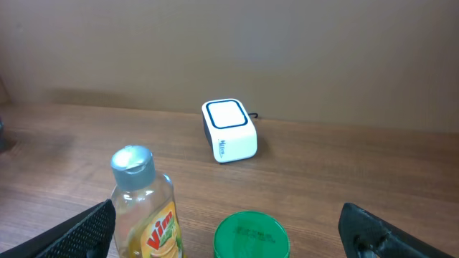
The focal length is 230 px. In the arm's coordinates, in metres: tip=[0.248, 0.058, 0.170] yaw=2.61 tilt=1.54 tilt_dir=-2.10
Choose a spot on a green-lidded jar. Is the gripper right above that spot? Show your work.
Green-lidded jar: at (251, 236)
Spot straight below the gripper: below the picture
Offset right in the picture ≈ 0.019 m
Offset up in the picture ≈ 0.072 m
Picture right, in the arm's axes = (cos(yaw), sin(yaw)) = (cos(2.61), sin(2.61)) = (-0.862, 0.507)
Picture up, in the arm's axes = (-sin(yaw), cos(yaw)) = (-0.507, -0.862)
Move = offset right × picture right + offset up × picture up = 0.019 × (-0.862, 0.507) + 0.072 × (-0.507, -0.862) = (-0.053, -0.052) m
Target = tip + move = (0.248, 0.058) + (-0.053, -0.052) = (0.195, 0.006) m
Length of the move = √((-0.053)² + (-0.052)²) = 0.074 m
Lined up (within 0.02 m)? 0.074 ≥ 0.02, so no
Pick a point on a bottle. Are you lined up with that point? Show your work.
Bottle: at (147, 235)
Spot straight below the gripper: below the picture
Offset right in the picture ≈ -0.068 m
Offset up in the picture ≈ 0.063 m
Picture right, in the arm's axes = (cos(yaw), sin(yaw)) = (cos(2.61), sin(2.61)) = (-0.862, 0.507)
Picture up, in the arm's axes = (-sin(yaw), cos(yaw)) = (-0.507, -0.862)
Move = offset right × picture right + offset up × picture up = -0.068 × (-0.862, 0.507) + 0.063 × (-0.507, -0.862) = (0.027, -0.089) m
Target = tip + move = (0.248, 0.058) + (0.027, -0.089) = (0.275, -0.031) m
Length of the move = √(0.027² + (-0.089)²) = 0.093 m
Lined up (within 0.02 m)? 0.093 ≥ 0.02, so no
